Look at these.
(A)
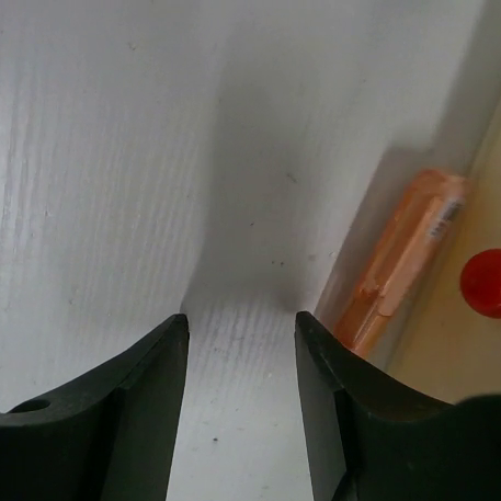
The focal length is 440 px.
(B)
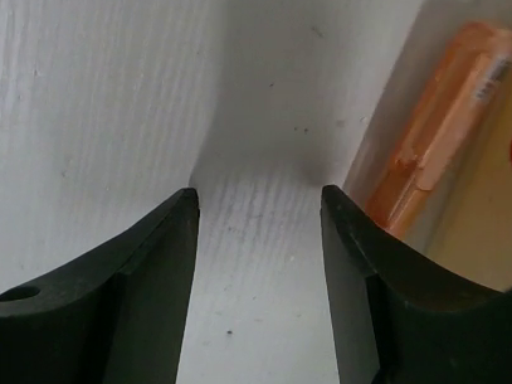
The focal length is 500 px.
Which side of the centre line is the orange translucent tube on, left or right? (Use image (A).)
Right
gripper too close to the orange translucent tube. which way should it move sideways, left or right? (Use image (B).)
Left
